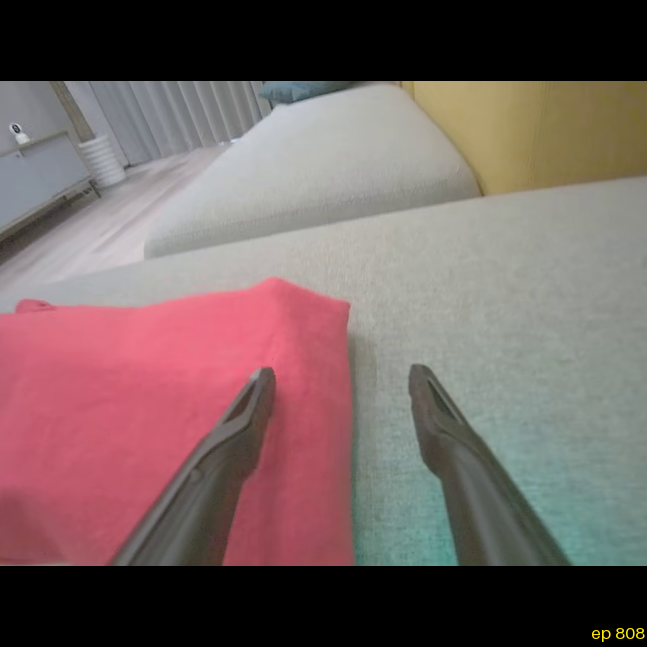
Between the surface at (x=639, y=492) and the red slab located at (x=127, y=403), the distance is 0.164 metres.
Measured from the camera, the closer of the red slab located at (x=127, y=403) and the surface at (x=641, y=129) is the red slab located at (x=127, y=403).
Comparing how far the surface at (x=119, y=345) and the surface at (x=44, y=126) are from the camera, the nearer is the surface at (x=119, y=345).
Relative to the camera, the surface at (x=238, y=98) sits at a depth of 3.217 metres.
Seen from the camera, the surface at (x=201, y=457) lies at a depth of 0.074 metres.
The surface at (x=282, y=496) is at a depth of 0.091 metres.
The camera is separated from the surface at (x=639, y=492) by 0.091 metres.
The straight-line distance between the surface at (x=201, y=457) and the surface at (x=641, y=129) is 0.512 metres.
